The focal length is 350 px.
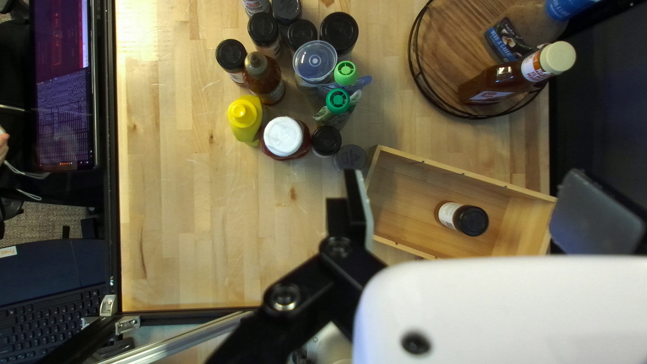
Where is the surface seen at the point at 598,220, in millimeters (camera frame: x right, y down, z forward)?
(104, 16, 130)

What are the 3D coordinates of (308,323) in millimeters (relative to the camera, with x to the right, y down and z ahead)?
(-2, 45, 108)

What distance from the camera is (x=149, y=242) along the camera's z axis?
0.62 m

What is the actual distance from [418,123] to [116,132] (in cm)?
53.2

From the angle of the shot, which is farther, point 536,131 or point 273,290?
point 536,131

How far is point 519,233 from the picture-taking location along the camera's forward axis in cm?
57.6

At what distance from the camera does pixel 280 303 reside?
0.332 feet

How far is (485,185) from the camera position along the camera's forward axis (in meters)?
0.60

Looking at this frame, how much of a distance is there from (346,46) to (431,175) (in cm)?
27.2

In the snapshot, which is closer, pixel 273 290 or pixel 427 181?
pixel 273 290

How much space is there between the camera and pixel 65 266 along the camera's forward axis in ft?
2.67

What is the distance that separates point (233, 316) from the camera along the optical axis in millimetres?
590

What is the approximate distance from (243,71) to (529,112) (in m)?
0.50

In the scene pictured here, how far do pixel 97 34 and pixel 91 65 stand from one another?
0.06 meters

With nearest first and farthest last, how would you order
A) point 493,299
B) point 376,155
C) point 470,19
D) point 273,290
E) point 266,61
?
point 493,299 → point 273,290 → point 266,61 → point 376,155 → point 470,19

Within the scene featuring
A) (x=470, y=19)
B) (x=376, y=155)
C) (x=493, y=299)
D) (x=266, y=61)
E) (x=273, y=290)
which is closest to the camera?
(x=493, y=299)

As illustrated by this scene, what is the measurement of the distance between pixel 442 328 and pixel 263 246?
573mm

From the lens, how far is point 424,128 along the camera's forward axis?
629 mm

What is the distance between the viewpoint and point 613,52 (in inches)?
27.25

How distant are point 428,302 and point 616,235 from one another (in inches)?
3.51

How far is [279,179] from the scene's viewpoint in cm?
62.5

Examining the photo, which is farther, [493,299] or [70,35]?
[70,35]

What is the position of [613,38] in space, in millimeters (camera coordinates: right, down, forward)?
(581, -270, 692)
